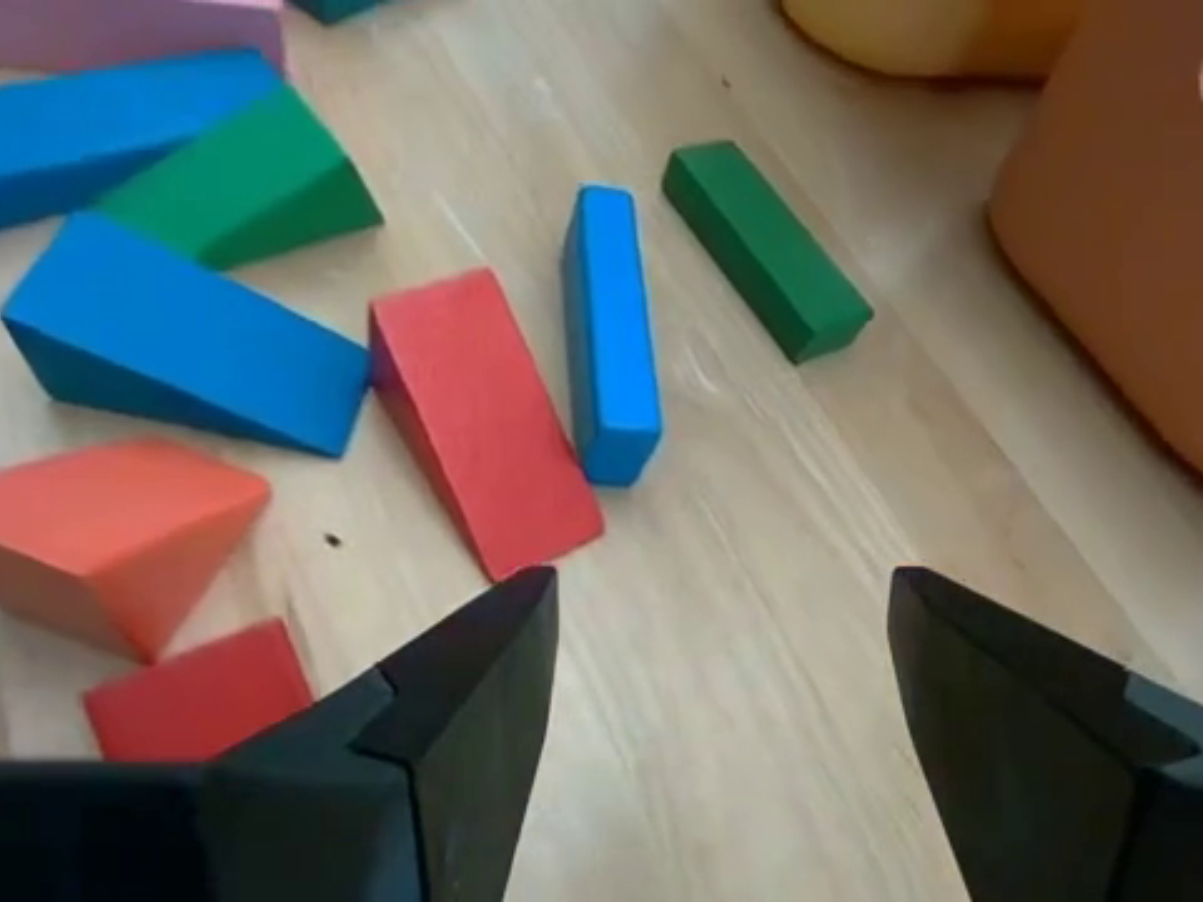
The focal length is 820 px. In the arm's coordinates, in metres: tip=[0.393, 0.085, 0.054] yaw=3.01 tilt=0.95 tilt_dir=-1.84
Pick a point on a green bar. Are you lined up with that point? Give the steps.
Green bar: at (810, 309)
Spot straight below the gripper: (638, 718)
Gap right in the image: about 0.045 m
Gap up in the image: about 0.109 m
Image right, in the arm's axes = (cos(yaw), sin(yaw)) = (cos(3.01), sin(3.01)) = (-0.991, 0.131)
Image up, in the arm's axes = (-sin(yaw), cos(yaw)) = (-0.131, -0.991)
Move = gap right * image right + gap up * image up = 0.045 * (-0.991, 0.131) + 0.109 * (-0.131, -0.991) = (-0.059, -0.102) m
Goal = tip + move = (0.393, 0.085) + (-0.059, -0.102) = (0.334, -0.017) m
Length of the move = sqrt((-0.059)^2 + (-0.102)^2) = 0.118 m
Lined up (within 0.02 m)? 0.118 >= 0.02, so no
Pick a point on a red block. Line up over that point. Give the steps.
Red block: at (459, 387)
Spot straight below the gripper: (638, 718)
Gap right in the image: about -0.042 m
Gap up in the image: about 0.061 m
Image right, in the arm's axes = (cos(yaw), sin(yaw)) = (cos(3.01), sin(3.01)) = (-0.991, 0.131)
Image up, in the arm's axes = (-sin(yaw), cos(yaw)) = (-0.131, -0.991)
Move = gap right * image right + gap up * image up = -0.042 * (-0.991, 0.131) + 0.061 * (-0.131, -0.991) = (0.034, -0.066) m
Goal = tip + move = (0.393, 0.085) + (0.034, -0.066) = (0.427, 0.019) m
Length of the move = sqrt(0.034^2 + (-0.066)^2) = 0.074 m
Lined up before the move (within 0.02 m)? 0.074 >= 0.02, so no
